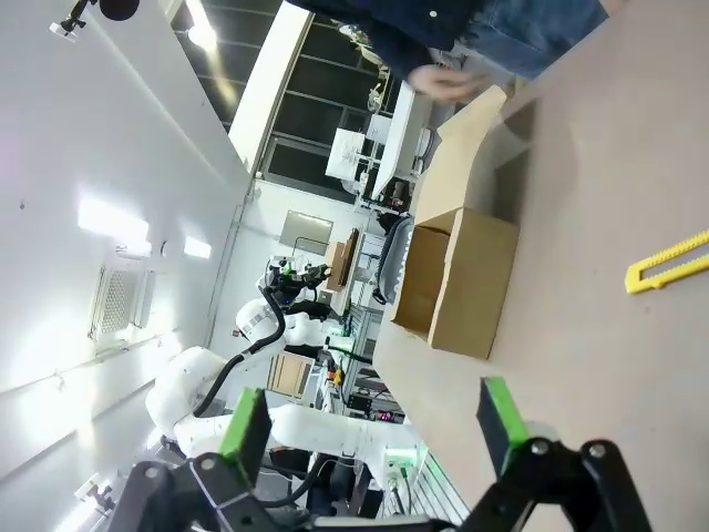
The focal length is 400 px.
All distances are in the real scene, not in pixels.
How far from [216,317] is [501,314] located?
18.949ft

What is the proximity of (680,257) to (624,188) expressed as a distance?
0.104 meters

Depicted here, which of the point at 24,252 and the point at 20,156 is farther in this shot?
the point at 24,252

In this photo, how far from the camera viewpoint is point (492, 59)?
2.089 feet

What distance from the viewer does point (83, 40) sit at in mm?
1549

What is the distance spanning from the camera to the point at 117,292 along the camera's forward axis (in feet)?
9.150

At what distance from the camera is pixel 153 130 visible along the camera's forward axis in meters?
2.756

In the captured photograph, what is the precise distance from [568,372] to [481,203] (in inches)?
15.45

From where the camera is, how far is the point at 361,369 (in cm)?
248.6

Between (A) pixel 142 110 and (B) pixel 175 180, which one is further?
(B) pixel 175 180

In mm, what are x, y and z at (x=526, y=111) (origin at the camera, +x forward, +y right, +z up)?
(537, 262, 250)

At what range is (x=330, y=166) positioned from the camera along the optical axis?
16.225 feet

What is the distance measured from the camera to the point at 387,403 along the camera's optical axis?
245.7 cm

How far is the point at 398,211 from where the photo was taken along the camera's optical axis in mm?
5003

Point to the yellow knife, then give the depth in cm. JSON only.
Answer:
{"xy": [667, 263], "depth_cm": 23.3}

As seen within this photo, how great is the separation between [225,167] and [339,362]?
3.373m

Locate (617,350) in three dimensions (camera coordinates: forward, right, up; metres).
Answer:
(0.272, 0.212, -0.061)

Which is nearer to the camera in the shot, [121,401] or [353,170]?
[121,401]
